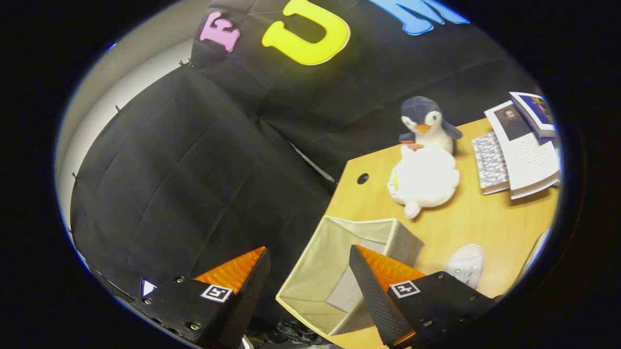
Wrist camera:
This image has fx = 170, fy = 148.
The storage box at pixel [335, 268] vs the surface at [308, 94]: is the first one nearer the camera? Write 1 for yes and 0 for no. 1
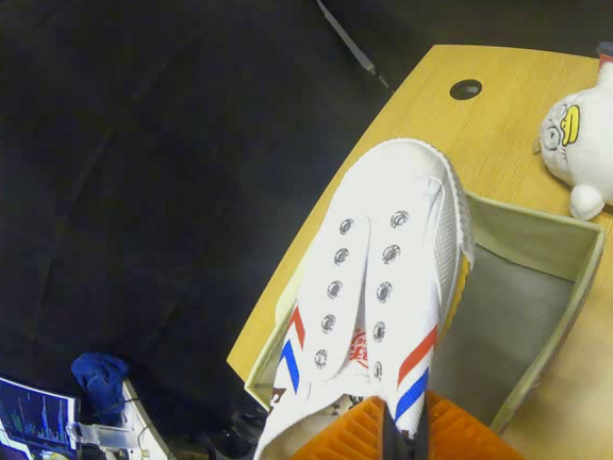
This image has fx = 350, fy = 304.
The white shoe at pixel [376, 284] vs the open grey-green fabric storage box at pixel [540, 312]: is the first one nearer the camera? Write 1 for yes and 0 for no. 1
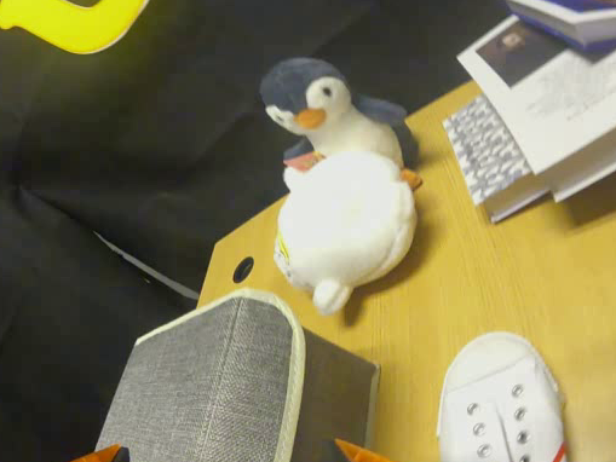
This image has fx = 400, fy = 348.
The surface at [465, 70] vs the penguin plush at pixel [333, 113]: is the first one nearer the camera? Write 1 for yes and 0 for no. 0
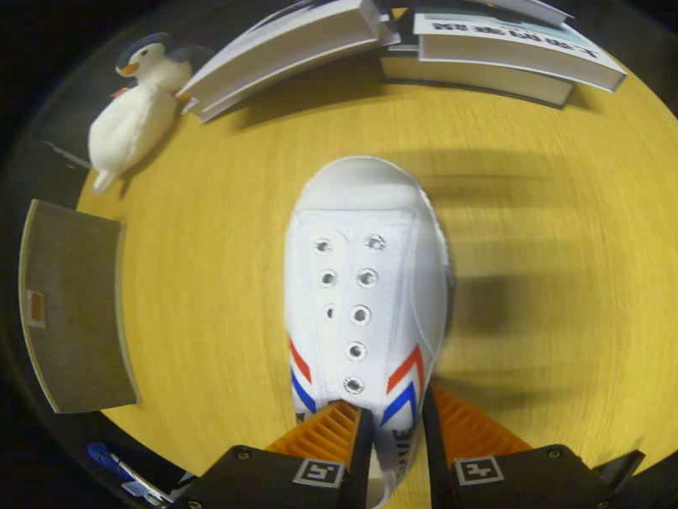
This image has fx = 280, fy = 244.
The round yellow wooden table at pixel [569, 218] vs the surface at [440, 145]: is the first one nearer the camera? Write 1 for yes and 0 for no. 1
